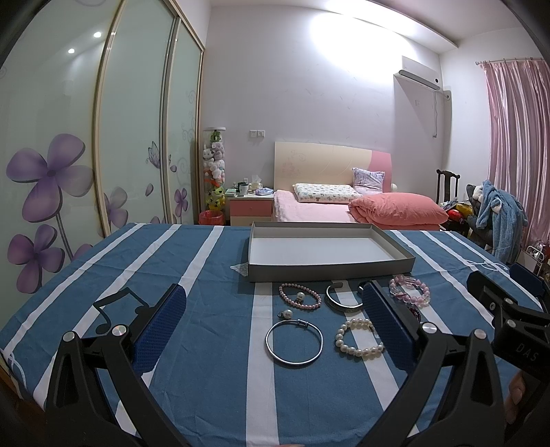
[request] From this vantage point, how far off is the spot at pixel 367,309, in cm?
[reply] 9.7 cm.
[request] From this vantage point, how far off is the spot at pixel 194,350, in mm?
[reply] 197 mm.
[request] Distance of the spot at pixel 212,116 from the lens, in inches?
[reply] 82.7 in.
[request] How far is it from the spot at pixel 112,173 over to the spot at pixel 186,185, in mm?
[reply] 1125 mm.
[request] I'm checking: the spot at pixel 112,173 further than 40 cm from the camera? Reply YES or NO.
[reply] YES.
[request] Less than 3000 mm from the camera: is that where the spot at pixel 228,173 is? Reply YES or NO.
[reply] YES.
